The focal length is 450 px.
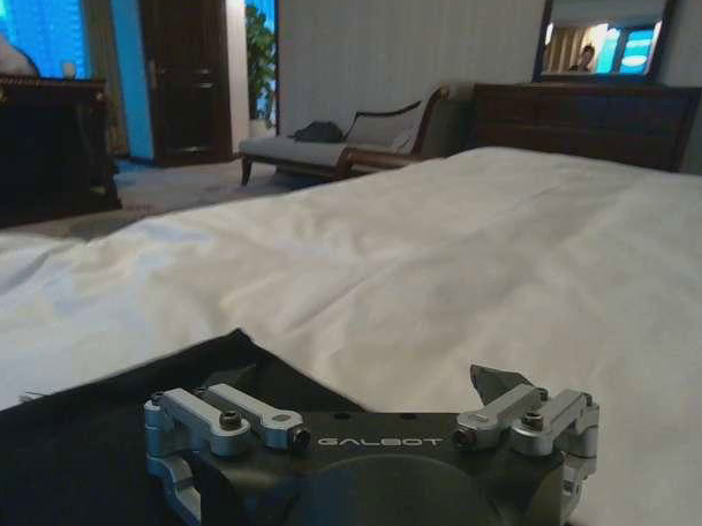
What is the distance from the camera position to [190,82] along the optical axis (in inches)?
178.18

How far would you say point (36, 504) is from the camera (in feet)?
0.531

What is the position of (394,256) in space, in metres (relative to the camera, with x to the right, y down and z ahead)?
(0.043, -0.006, 0.442)

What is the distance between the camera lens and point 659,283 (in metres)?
0.421

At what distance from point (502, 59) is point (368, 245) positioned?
315.4cm

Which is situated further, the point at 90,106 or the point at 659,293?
the point at 90,106

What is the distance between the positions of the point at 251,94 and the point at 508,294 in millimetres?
5466

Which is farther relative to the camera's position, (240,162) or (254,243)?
(240,162)

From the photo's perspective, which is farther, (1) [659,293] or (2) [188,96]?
(2) [188,96]

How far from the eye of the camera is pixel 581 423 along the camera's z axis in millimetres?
156

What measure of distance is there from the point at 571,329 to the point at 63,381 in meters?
0.339

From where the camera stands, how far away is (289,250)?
476 millimetres

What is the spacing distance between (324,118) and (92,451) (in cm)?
415.2

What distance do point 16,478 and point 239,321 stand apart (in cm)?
16.9

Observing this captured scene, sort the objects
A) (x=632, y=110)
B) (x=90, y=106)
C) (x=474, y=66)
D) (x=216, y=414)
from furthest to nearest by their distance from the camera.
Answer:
(x=474, y=66) → (x=90, y=106) → (x=632, y=110) → (x=216, y=414)

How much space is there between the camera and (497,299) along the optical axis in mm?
377

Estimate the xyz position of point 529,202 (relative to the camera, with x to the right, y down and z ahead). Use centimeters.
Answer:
(26.8, -9.1, 68.1)

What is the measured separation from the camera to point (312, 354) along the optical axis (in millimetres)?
295

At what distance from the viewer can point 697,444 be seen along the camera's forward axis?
0.787ft

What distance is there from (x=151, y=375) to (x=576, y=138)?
2.815m

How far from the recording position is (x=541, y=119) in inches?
104.35

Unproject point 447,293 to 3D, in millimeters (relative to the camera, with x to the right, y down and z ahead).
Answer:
(80, 25, 374)

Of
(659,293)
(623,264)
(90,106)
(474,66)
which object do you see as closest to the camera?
(659,293)
